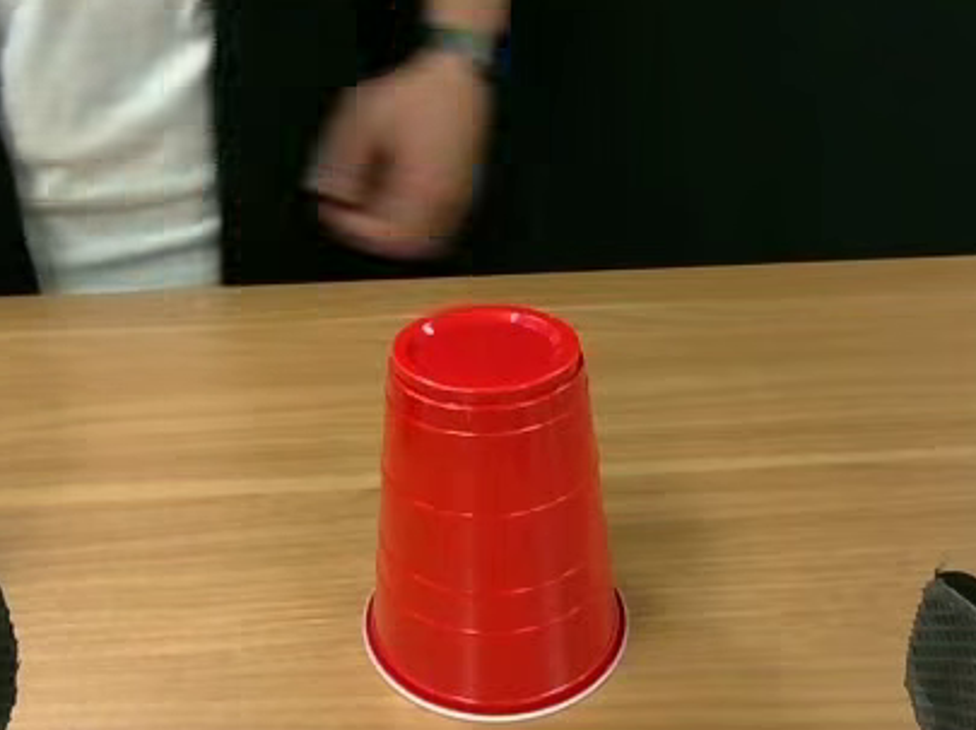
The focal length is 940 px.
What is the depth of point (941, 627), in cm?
8.9
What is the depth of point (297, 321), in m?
0.590
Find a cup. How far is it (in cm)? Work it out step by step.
Position in the image: (497, 617)
Endpoints: (495, 307), (495, 719)
Apparent span = 719 - 307 = 412 px
True span: about 13.6 cm
Distance = focal length * true span / apparent span = 940 * 13.6 / 412 = 31.0 cm
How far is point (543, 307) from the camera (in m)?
0.593
